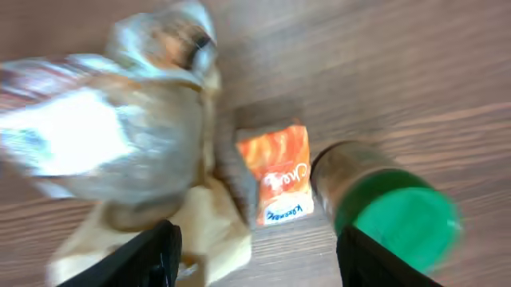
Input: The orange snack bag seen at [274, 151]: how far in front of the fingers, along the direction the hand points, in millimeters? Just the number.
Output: 91
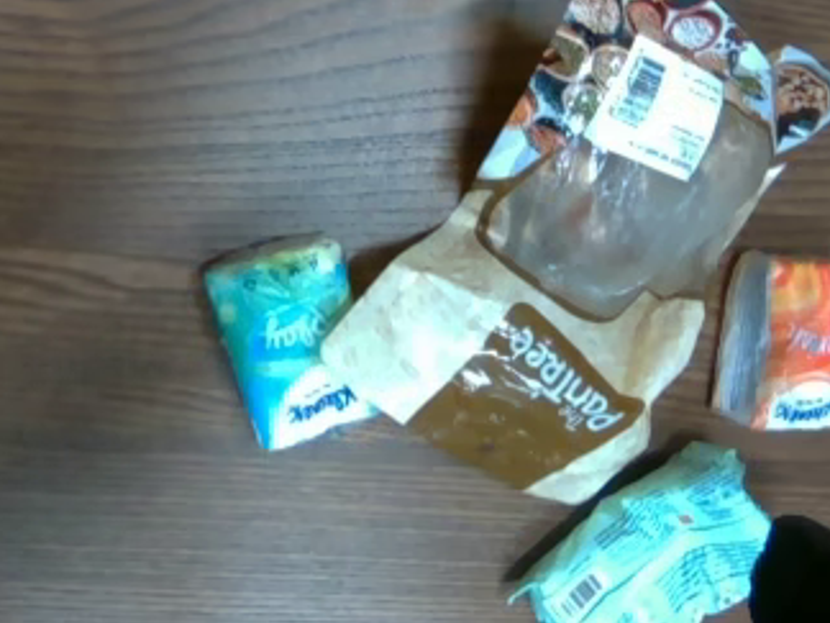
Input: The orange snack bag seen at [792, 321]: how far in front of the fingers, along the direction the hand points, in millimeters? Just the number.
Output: 233
